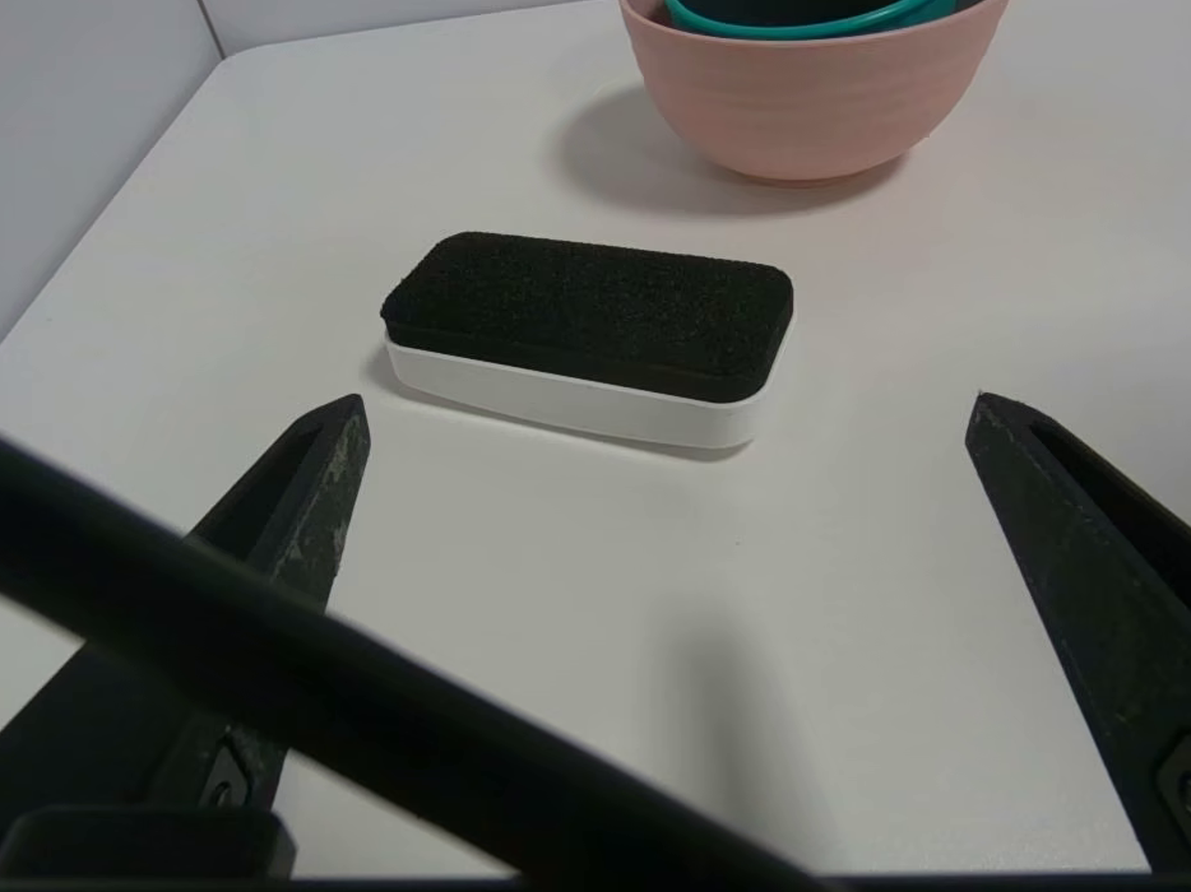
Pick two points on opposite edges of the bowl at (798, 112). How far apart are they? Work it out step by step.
Real size ≈ 12.2 cm
Edge pixels: (644, 79), (972, 79)
Size in the image = 972 - 644 = 328 px
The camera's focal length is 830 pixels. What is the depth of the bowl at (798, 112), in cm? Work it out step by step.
Depth = focal length * real size / size in the image = 830 * 12.2 / 328 = 30.9 cm
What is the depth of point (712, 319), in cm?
23.7
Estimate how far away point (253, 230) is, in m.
0.38
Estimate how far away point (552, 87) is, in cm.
45.2
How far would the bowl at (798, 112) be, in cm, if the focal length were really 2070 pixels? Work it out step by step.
Depth = focal length * real size / size in the image = 2070 * 12.2 / 328 = 77.0 cm
